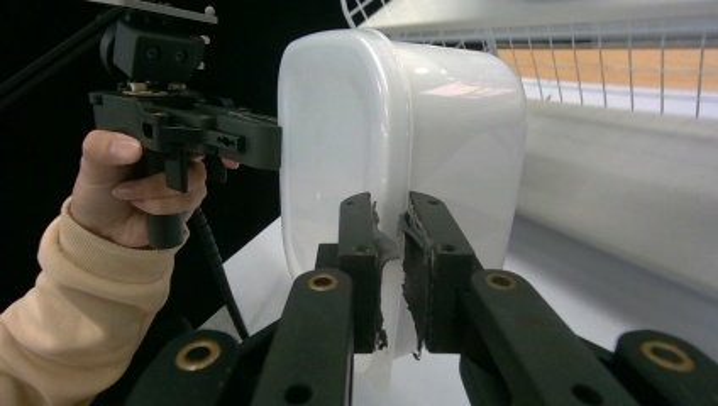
Pixel (36, 88) has a depth from the camera of 85.4 cm.
Seen from the camera, pixel (615, 266) lies at a depth of 28.2 cm.
The camera's distance to pixel (358, 131) comes out to 13.8 cm.
Pixel (459, 122) lies at roughly 13.6 cm from the camera.
The Euclidean distance from pixel (185, 386) to pixel (615, 266) measures 32.3 cm.
Checking pixel (61, 78) against pixel (185, 386), the one with less depth is pixel (185, 386).
